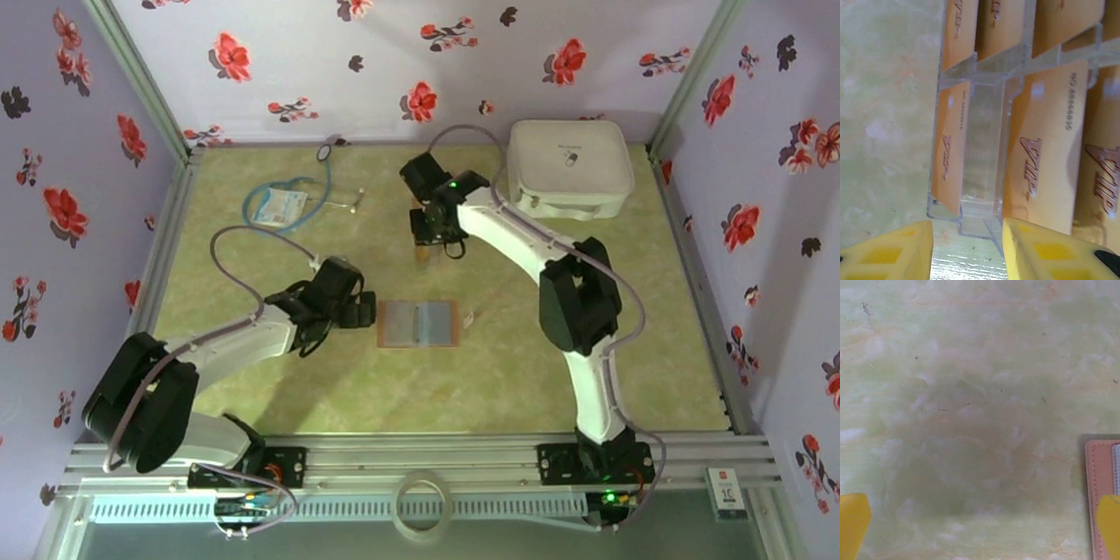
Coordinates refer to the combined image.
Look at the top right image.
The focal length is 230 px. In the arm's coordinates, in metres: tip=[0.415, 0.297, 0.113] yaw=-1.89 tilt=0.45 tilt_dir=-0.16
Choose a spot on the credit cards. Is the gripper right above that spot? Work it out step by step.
Credit cards: pixel (1049, 151)
Spot straight below the gripper: (975, 184)
Error right in the picture ≈ 0.039 m
Error up in the picture ≈ 0.030 m
Picture right, in the arm's axes = (cos(yaw), sin(yaw)) = (cos(-1.89), sin(-1.89)) = (-0.314, -0.949)
Picture up, in the arm's axes = (-sin(yaw), cos(yaw)) = (0.949, -0.314)
Move = error right · picture right + error up · picture up = 0.039 · (-0.314, -0.949) + 0.030 · (0.949, -0.314) = (0.016, -0.046) m
Target = tip + move = (0.415, 0.297) + (0.016, -0.046) = (0.431, 0.251) m
Length of the move = √(0.016² + (-0.046)²) = 0.049 m
Lined up (within 0.02 m)? 0.049 ≥ 0.02, so no
